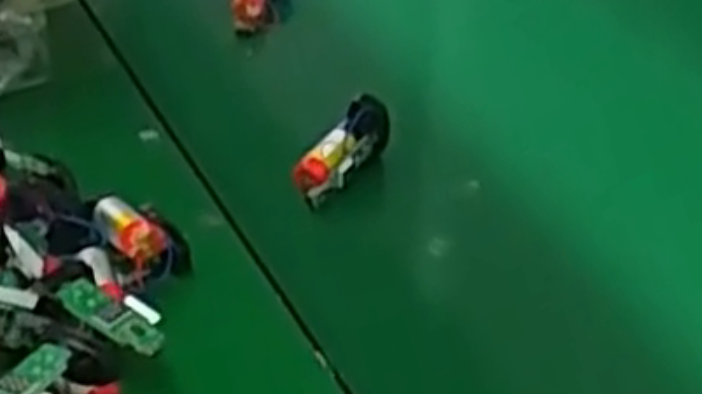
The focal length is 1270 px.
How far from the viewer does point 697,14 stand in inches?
31.03

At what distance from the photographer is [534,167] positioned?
2.807ft

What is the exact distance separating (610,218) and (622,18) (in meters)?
0.135

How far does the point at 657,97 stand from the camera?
82.1 centimetres

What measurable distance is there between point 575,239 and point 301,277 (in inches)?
7.37

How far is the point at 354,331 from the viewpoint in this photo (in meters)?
0.876

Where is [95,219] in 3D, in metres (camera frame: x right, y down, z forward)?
(-0.098, 0.009, 0.481)

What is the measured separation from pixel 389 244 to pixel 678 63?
0.224 m

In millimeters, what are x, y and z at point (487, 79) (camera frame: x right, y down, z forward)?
(91, -78, 853)

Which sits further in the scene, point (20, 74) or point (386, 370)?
point (386, 370)

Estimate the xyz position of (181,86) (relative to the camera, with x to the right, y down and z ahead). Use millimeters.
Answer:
(-106, -69, 794)

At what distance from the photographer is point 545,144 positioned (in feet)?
2.793

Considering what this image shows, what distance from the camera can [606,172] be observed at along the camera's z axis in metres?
0.850

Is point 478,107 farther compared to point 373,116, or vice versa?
point 478,107

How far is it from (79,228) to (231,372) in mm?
227

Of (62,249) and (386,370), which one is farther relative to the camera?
(386,370)

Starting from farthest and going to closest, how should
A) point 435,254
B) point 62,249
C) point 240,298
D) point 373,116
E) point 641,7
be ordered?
point 435,254, point 641,7, point 240,298, point 373,116, point 62,249

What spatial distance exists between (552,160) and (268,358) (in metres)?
0.264

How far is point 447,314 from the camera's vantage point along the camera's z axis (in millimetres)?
883

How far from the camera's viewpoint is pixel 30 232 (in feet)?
1.582

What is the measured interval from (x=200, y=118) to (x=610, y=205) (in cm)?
27.9

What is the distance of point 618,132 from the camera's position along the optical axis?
2.750ft

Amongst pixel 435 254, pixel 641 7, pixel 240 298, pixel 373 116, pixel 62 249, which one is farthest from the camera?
pixel 435 254
